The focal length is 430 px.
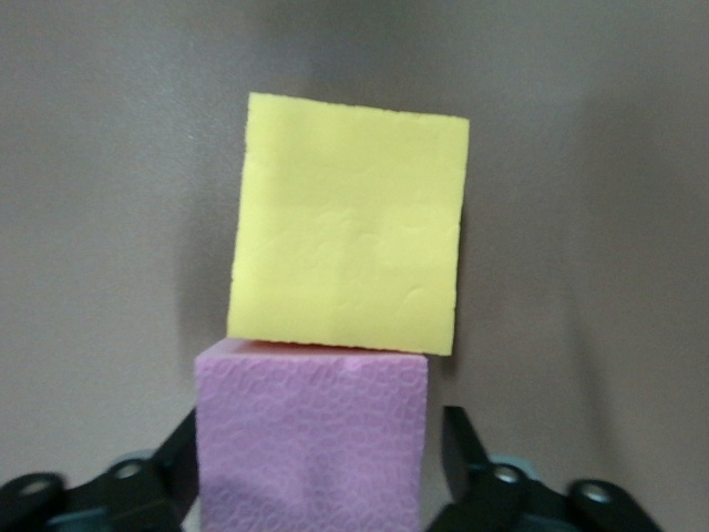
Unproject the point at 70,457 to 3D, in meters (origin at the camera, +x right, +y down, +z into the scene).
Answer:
(-0.111, 0.072, 0.164)

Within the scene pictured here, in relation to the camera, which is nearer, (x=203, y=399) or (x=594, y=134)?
(x=203, y=399)

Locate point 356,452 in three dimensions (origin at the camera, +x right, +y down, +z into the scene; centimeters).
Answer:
(0.0, 4.7, 11.0)

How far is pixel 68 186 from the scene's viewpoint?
6.34 inches

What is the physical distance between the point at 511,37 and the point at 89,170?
0.173 metres

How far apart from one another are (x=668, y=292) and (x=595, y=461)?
0.077 metres

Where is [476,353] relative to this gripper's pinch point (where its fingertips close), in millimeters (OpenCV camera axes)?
(58, -29, 9)

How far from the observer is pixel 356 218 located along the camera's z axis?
111 mm

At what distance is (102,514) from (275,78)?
0.149m

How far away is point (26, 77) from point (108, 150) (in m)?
0.039

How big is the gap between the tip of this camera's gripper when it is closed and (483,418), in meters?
0.062

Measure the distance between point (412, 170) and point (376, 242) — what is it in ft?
0.070

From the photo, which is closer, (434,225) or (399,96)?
(434,225)

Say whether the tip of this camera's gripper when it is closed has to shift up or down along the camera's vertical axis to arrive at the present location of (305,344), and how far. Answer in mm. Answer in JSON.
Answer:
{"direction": "up", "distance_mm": 42}

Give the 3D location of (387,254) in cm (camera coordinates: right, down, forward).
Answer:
(0.8, -0.4, 11.2)

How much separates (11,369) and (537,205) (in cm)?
21.4

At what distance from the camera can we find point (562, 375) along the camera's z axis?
0.578 feet

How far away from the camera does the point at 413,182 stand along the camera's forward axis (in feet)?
0.370

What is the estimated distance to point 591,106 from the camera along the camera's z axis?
0.174 m

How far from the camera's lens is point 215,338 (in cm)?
16.7

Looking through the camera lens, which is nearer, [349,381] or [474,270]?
[349,381]

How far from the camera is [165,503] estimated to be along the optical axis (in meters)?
0.088

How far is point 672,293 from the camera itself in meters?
0.178

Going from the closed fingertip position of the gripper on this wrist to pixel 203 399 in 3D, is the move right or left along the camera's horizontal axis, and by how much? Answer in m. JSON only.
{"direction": "left", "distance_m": 0.028}

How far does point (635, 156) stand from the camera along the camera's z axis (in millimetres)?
175
